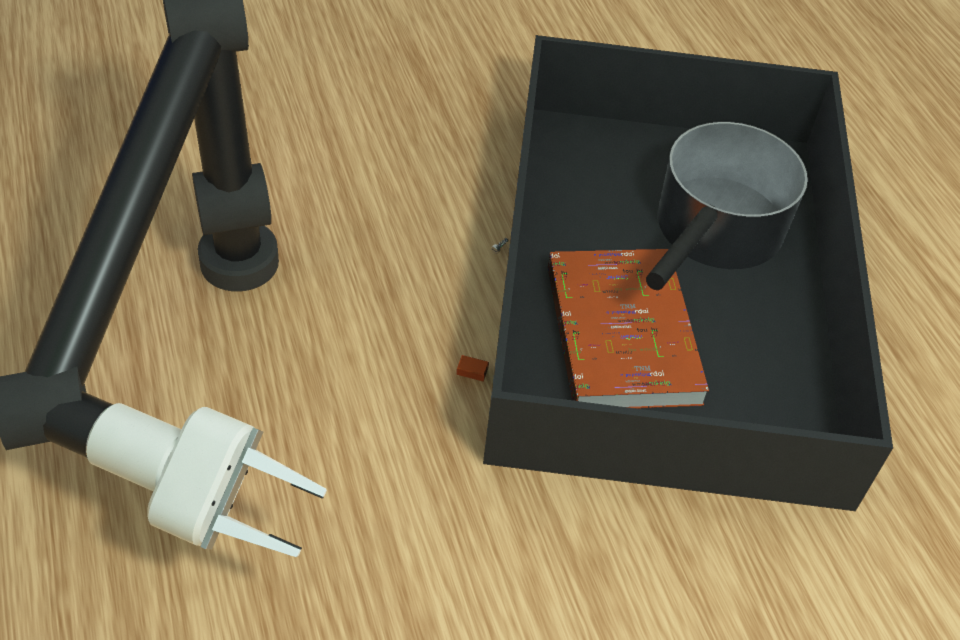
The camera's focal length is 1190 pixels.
Using depth, how far is the block @ (472,368) from the pot @ (730,184)? -> 1.6 ft
Range to point (109,229)? -> 3.8 ft
What's the distance from my viewpoint to the pot @ (730,184)? -> 5.2 ft
Which is nearer to us in this shot, the block @ (472,368) or point (24,94)? -> The block @ (472,368)
Estimate, in the real 3D scene, the distance from point (900,371) to the book @ (624,331). -> 1.1 ft
Quick one: depth of the book @ (624,331)? -> 4.5 ft
Depth estimate for point (900,371), please. -> 4.6 ft
